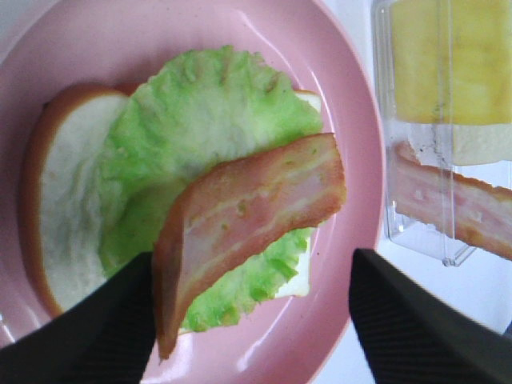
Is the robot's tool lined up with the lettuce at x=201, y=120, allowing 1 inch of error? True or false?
false
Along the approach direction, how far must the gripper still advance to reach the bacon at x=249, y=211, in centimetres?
About 4.6 centimetres.
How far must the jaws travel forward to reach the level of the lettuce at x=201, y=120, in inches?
The lettuce at x=201, y=120: 1.9 inches.
